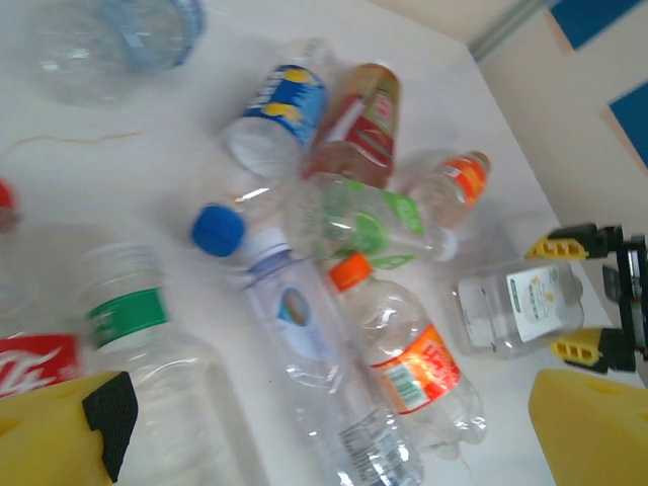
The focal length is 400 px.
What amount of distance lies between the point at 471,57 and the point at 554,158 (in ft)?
0.791

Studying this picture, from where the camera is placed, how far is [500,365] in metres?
0.403

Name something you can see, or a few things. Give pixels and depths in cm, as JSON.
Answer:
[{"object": "green-banded bottle", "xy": [137, 324], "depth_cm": 18.5}, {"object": "green-labelled bottle", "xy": [375, 224], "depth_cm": 29.6}]

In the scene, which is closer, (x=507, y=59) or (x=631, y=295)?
(x=631, y=295)

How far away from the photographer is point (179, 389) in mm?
226

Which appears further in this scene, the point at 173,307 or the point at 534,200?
the point at 534,200

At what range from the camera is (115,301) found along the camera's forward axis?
186 millimetres

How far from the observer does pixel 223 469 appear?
220 mm

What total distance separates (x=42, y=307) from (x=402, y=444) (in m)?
0.214

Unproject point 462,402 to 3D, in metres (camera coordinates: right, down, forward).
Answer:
(0.095, 0.111, 0.274)

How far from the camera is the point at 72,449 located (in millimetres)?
74

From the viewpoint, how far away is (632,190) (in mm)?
629

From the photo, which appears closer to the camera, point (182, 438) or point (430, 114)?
point (182, 438)

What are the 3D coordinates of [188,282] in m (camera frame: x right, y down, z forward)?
(-0.087, 0.026, 0.255)

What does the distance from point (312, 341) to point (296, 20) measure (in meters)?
0.380

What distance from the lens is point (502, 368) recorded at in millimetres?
402

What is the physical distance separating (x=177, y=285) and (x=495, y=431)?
1.003 ft

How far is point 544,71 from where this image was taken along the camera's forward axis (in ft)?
2.342
